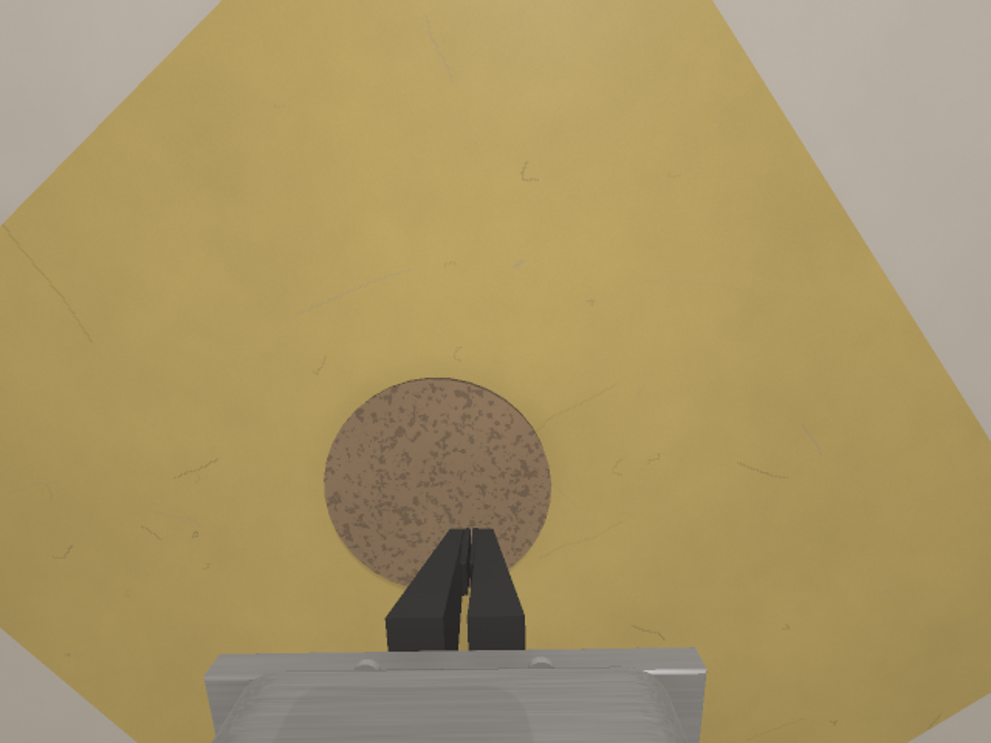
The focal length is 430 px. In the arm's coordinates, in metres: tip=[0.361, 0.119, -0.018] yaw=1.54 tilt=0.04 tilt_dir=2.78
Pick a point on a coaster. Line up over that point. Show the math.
Coaster: at (434, 474)
Spot straight below the gripper: (475, 502)
Error right in the image ~ -0.015 m
Error up in the image ~ 0.012 m
Image right, in the arm's axes = (cos(yaw), sin(yaw)) = (cos(1.54), sin(1.54)) = (0.031, 1.000)
Image up, in the arm's axes = (-sin(yaw), cos(yaw)) = (-1.000, 0.031)
Move = error right * image right + error up * image up = -0.015 * (0.031, 1.000) + 0.012 * (-1.000, 0.031) = (-0.012, -0.015) m
Goal = tip + move = (0.361, 0.119) + (-0.012, -0.015) = (0.349, 0.104) m
Length of the move = sqrt((-0.012)**2 + (-0.015)**2) = 0.019 m
Already lined up (within 0.02 m)? 0.019 < 0.02, so yes
